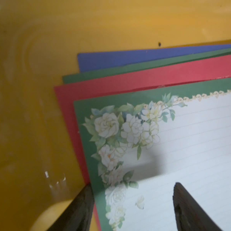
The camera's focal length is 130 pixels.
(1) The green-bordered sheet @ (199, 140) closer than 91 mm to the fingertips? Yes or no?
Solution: Yes.
